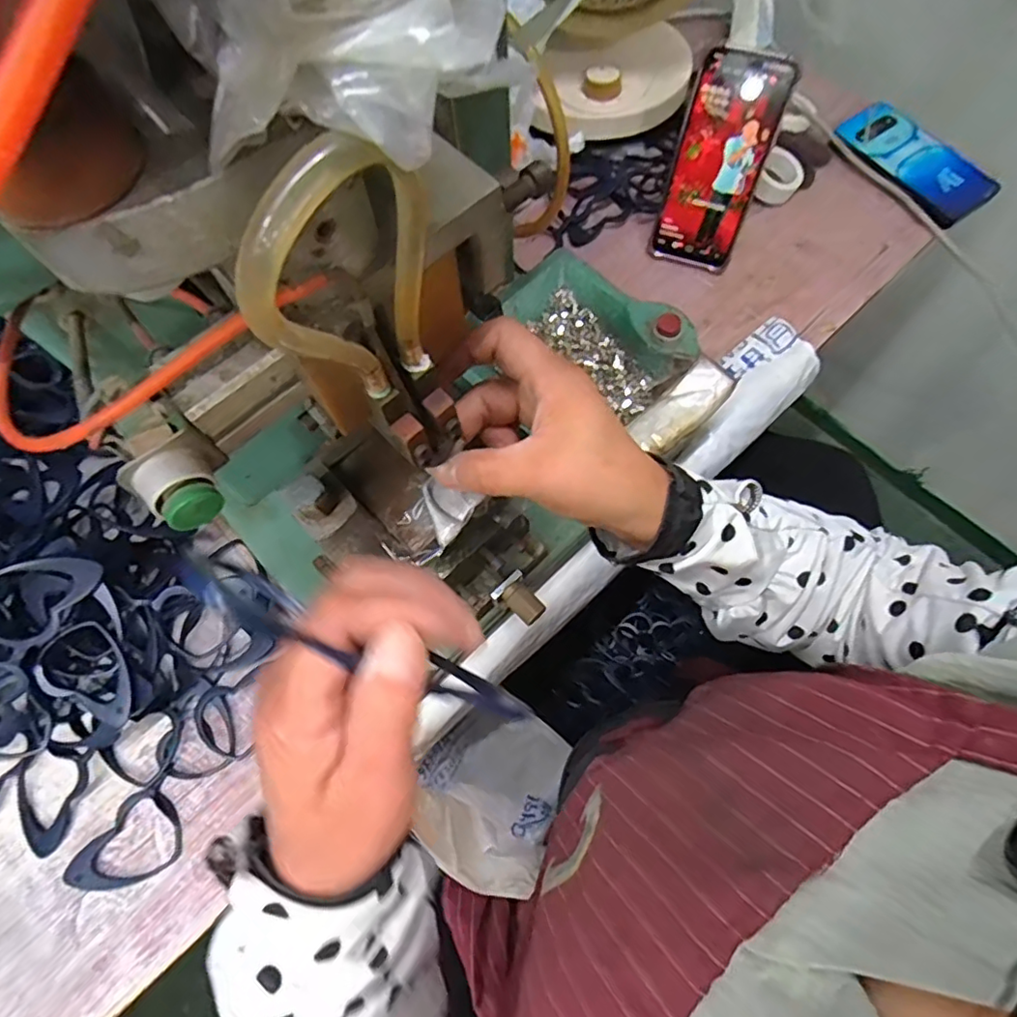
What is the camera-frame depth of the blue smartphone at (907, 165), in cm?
60.1
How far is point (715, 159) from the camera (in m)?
0.52
